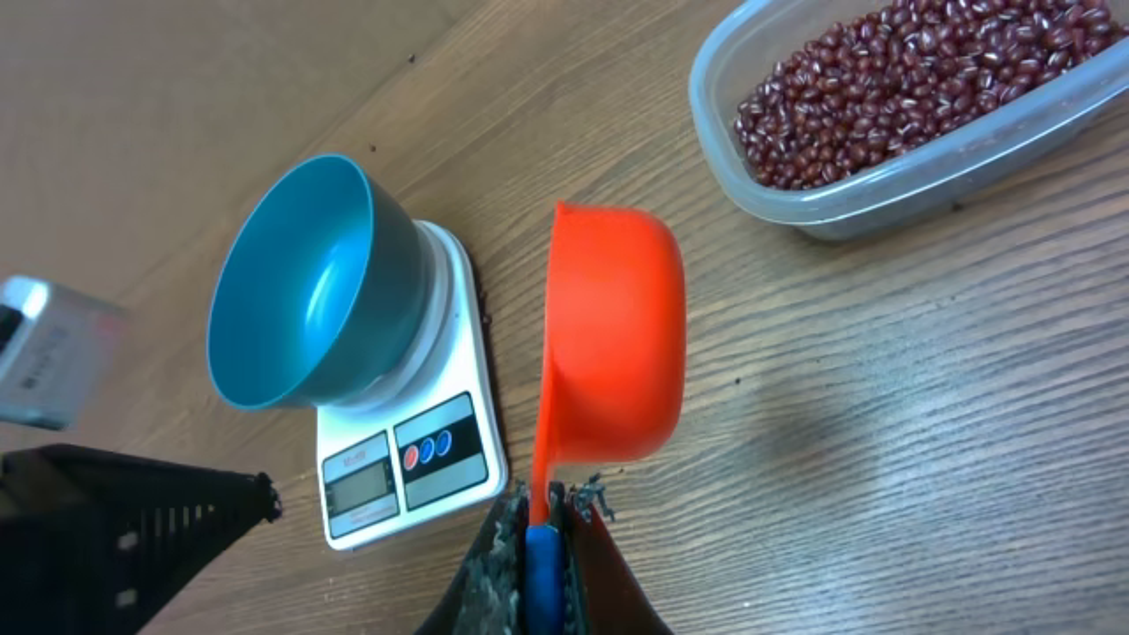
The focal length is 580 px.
Input: Determine the physical width of the blue bowl.
Output: The estimated width of the blue bowl is 16.0 cm.
